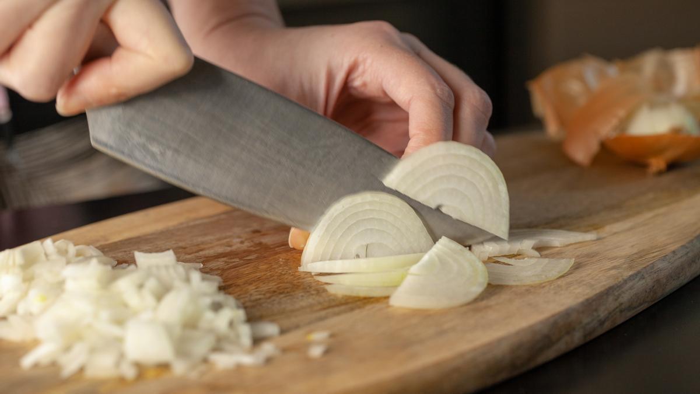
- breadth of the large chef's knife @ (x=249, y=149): 2.2 inches
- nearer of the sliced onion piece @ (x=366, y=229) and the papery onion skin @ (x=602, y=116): the sliced onion piece
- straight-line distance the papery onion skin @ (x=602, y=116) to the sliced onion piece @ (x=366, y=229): 10.7 inches
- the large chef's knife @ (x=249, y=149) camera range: 18.8 inches
